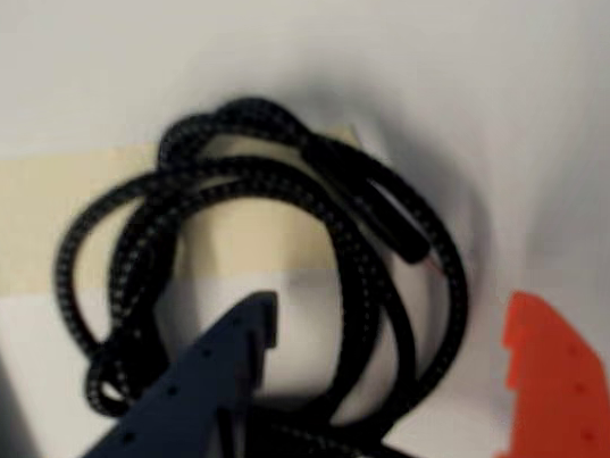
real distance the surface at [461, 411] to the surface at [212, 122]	0.081 meters
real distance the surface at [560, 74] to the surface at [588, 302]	0.048 meters
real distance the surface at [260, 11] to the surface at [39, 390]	0.090 meters
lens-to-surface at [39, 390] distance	0.203 meters
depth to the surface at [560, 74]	0.188 meters
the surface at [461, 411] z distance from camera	0.208 meters
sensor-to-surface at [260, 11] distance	0.181 meters
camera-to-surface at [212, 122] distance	0.181 meters
